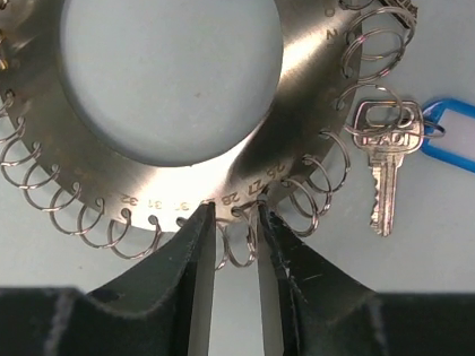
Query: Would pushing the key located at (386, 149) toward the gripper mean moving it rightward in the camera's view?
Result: no
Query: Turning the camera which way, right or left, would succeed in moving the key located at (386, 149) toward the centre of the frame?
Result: right
